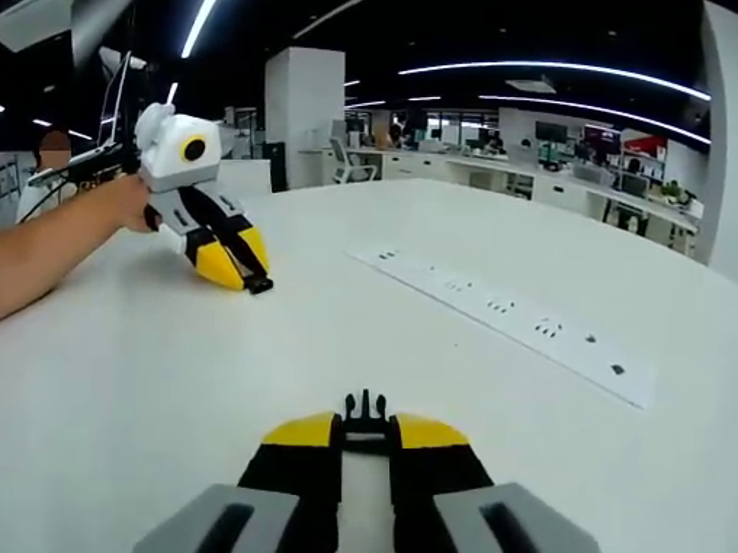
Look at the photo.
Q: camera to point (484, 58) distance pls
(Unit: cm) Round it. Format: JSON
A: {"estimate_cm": 370}
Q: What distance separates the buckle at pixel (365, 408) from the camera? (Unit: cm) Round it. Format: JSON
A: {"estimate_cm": 13}
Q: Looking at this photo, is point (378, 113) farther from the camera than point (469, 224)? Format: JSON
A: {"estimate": true}
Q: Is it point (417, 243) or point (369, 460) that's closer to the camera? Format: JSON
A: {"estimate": "point (369, 460)"}
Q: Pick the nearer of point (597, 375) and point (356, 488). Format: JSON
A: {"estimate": "point (356, 488)"}
